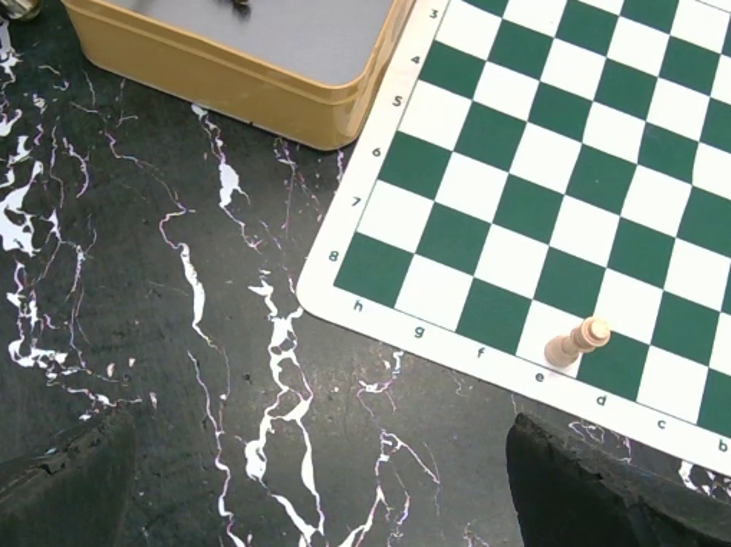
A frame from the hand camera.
### how far do I still have to push forward to be even with the small round-headed tan pawn at column 588, row 338
12.3 cm in the pointing direction.

### how far do I still have to push forward to be even with the tan box at column 292, row 43
31.8 cm in the pointing direction.

### how far do I still have to push forward to be even with the board at column 621, row 165
25.6 cm in the pointing direction.

### If the gripper were to line up with the small round-headed tan pawn at column 588, row 338, would it shift left or right?
Confirmed: right.

